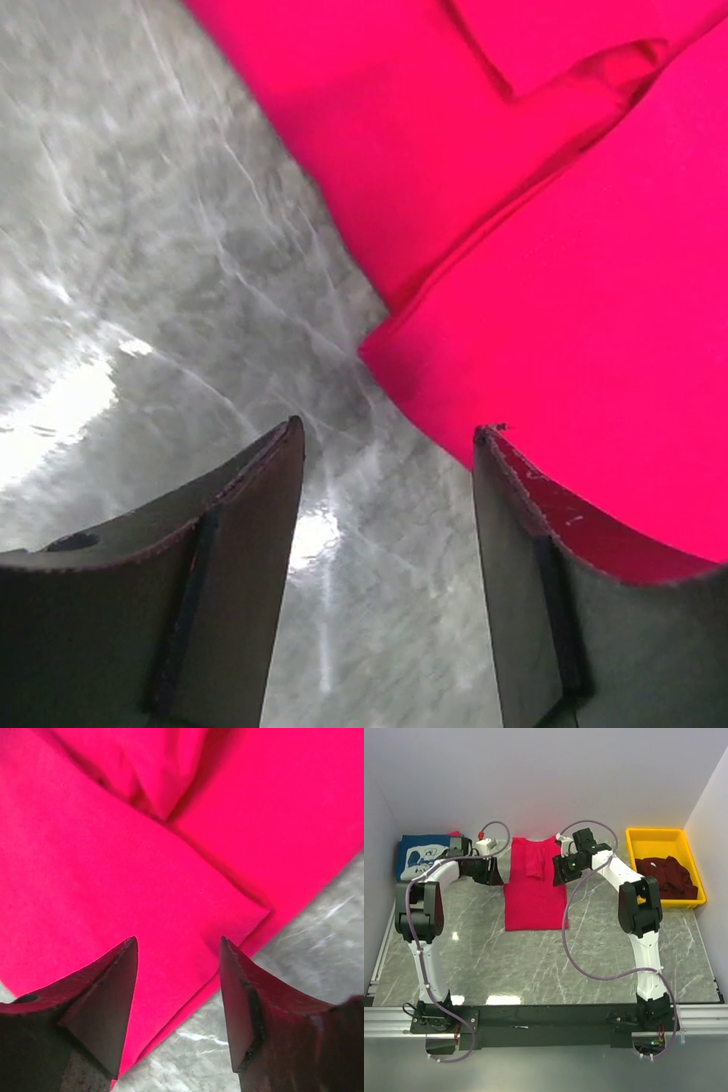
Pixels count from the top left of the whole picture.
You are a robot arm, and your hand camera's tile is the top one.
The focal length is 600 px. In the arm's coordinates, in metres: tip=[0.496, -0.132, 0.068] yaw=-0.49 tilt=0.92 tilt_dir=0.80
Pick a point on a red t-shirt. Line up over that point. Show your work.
Red t-shirt: at (655, 273)
Spot straight below the gripper: (342, 418)
Offset right in the picture: about 0.114 m
Offset up in the picture: about 0.053 m
Picture right, in the arm's axes = (cos(yaw), sin(yaw)) = (cos(-0.49), sin(-0.49)) = (0.882, -0.471)
Picture up, in the arm's axes = (-sin(yaw), cos(yaw)) = (0.471, 0.882)
Move = offset right * picture right + offset up * picture up = 0.114 * (0.882, -0.471) + 0.053 * (0.471, 0.882) = (0.126, -0.007) m
Target = tip + move = (0.496, -0.132) + (0.126, -0.007) = (0.622, -0.139) m
Distance to move = sqrt(0.126^2 + (-0.007)^2) = 0.126 m
Already lined up (within 0.02 m)? 0.126 >= 0.02, so no
